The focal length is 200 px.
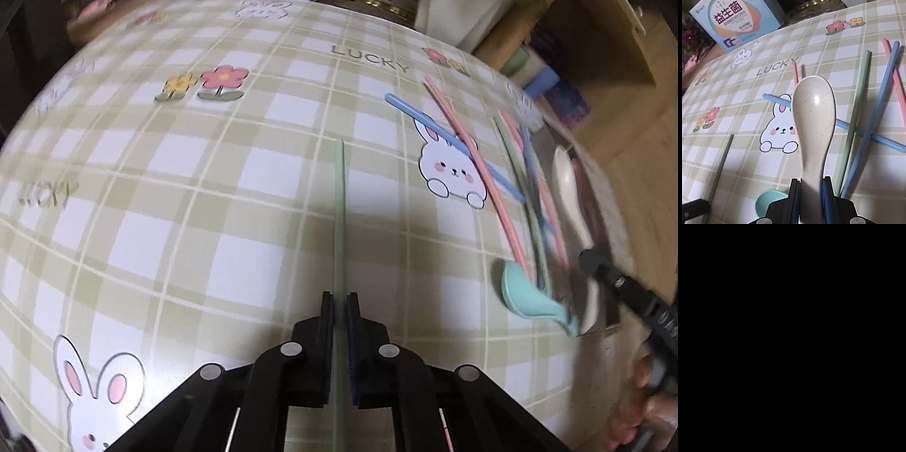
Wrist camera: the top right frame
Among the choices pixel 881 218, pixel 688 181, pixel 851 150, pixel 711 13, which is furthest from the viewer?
pixel 711 13

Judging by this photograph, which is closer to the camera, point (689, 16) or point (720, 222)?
point (720, 222)

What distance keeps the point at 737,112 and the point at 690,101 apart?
281 mm

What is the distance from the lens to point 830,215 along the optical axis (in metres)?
0.079

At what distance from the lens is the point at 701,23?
611 millimetres

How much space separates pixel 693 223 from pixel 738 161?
11.9cm

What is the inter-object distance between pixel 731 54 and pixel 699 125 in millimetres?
276

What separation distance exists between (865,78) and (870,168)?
115 millimetres

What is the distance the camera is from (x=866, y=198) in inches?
5.59

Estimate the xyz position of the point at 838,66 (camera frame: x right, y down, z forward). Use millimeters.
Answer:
(60, -65, 268)

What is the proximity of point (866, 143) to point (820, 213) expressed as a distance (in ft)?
0.299

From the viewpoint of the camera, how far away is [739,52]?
0.537 meters

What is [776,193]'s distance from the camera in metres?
0.170

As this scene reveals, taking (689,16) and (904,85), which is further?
(689,16)

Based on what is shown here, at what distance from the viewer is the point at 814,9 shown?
0.547 meters

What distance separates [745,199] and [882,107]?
0.596 ft

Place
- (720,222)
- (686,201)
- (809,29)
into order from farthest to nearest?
(809,29) > (686,201) > (720,222)

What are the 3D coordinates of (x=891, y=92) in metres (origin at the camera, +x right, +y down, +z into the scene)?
(0.105, -0.024, 0.195)

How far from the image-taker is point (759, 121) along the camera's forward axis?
0.278 metres

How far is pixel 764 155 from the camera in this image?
0.232 meters

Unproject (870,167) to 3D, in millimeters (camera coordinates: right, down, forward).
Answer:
(66, 47, 158)

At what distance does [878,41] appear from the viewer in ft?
0.861

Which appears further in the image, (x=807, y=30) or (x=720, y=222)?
(x=807, y=30)
